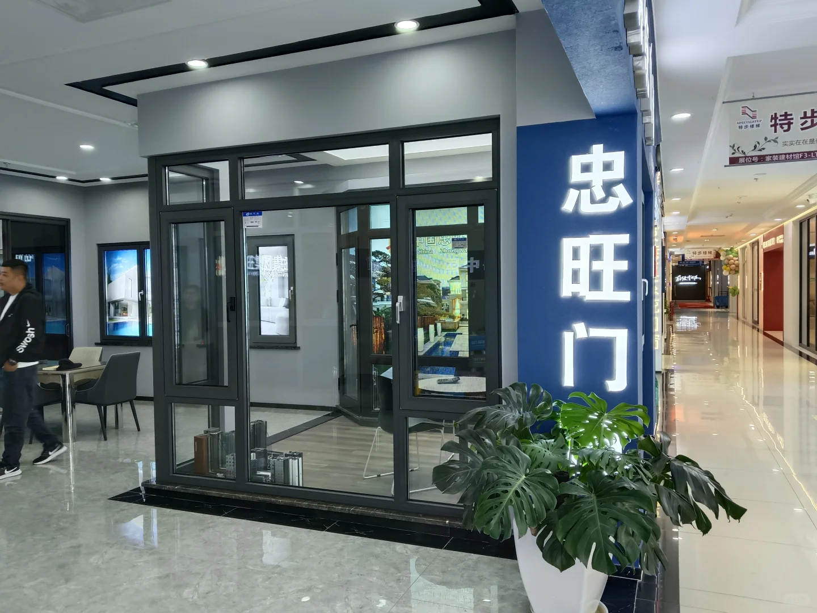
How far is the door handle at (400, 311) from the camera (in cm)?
389.3
